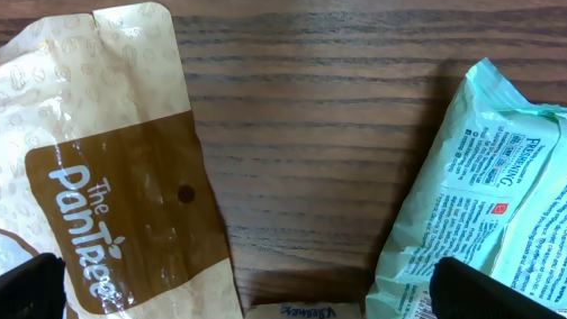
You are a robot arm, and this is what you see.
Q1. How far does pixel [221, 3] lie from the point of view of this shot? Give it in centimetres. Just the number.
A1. 13.5

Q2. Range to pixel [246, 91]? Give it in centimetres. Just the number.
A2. 14.6

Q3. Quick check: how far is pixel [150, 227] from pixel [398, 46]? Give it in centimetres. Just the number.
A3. 12.0

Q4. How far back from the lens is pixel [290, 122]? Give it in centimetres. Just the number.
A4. 15.1

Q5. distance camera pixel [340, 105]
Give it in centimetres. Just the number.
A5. 15.0

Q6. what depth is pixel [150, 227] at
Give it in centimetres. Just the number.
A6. 14.1

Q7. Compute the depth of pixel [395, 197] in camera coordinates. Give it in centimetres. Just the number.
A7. 16.4

